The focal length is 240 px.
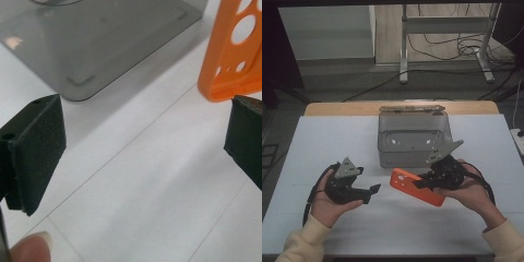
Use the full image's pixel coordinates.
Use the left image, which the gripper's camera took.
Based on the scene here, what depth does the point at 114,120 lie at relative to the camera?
21.9cm

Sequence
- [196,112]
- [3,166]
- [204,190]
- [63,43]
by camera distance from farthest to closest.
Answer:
[196,112] → [204,190] → [63,43] → [3,166]

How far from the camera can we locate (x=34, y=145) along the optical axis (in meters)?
0.081

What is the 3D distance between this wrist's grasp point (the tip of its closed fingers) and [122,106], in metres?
0.122

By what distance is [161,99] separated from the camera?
0.235 meters

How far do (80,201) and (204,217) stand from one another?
0.095m

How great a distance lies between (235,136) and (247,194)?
0.358 feet

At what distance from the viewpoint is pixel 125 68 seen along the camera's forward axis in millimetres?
244

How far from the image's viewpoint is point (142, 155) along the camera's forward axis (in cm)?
20.2

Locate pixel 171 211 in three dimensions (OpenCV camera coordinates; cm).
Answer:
(3.1, 6.1, 17.9)

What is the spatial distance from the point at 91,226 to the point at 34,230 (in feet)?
0.132

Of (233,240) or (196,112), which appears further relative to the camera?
(196,112)

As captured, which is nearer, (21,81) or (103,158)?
(103,158)

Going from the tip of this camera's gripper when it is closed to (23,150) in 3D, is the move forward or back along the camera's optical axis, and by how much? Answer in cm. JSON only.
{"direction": "back", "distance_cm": 3.4}

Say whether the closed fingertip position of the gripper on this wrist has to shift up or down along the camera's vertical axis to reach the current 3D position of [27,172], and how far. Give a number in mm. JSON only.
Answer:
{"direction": "down", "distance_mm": 18}

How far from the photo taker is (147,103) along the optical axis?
0.232 metres

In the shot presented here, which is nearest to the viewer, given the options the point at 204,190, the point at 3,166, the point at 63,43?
the point at 3,166

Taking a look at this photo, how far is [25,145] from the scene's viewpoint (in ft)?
0.246

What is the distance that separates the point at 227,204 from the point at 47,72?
0.615ft

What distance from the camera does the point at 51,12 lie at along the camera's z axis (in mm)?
145

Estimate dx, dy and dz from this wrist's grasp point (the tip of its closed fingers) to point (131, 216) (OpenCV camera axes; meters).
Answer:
(-0.004, 0.068, 0.068)

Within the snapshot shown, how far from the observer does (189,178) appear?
194 millimetres

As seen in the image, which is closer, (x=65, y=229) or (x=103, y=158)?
(x=65, y=229)

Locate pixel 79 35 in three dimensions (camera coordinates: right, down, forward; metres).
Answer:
(-0.037, -0.068, 0.167)

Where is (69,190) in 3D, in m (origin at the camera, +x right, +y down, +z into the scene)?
(-0.048, 0.046, 0.184)

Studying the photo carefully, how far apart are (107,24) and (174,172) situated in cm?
12.8

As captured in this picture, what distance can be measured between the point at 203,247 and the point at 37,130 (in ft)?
0.475
